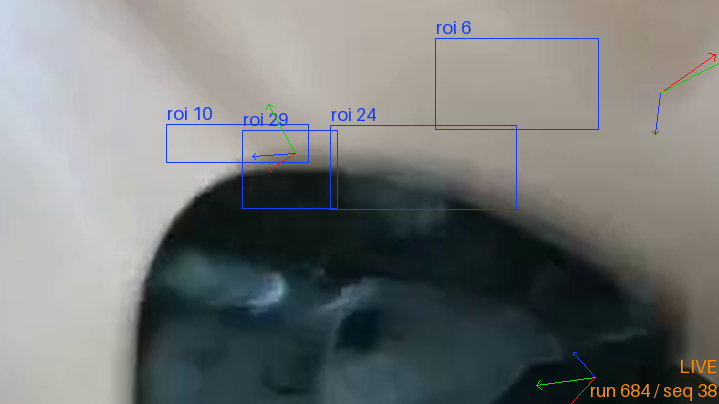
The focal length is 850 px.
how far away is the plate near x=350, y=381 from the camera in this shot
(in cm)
11.6
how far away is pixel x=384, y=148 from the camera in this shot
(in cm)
14.3
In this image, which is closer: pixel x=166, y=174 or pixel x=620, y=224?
pixel x=620, y=224
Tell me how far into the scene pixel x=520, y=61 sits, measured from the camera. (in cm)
12.5
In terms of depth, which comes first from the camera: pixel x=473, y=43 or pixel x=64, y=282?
pixel x=473, y=43
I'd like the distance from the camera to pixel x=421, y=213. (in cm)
12.4
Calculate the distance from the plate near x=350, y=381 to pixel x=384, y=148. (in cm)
4.3
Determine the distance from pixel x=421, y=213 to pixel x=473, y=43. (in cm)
2.8
